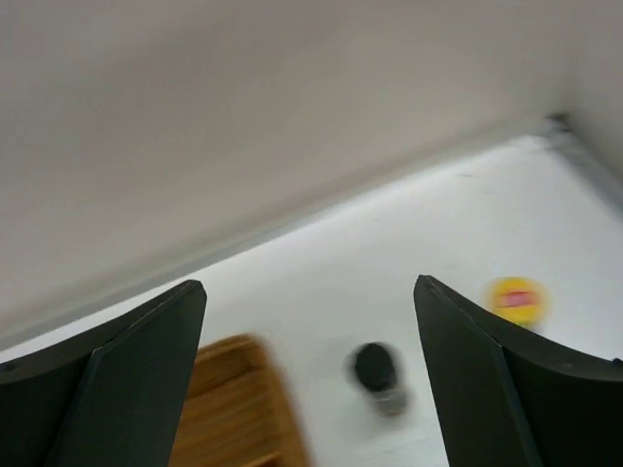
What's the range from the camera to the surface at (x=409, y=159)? 574 millimetres
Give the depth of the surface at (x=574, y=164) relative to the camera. 516 millimetres
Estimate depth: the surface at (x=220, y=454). 428 millimetres
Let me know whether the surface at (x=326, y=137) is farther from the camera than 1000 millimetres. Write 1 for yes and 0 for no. 0
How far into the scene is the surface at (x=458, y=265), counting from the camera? 481 millimetres
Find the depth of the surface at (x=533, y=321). 246 millimetres
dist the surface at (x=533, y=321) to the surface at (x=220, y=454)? 337 millimetres
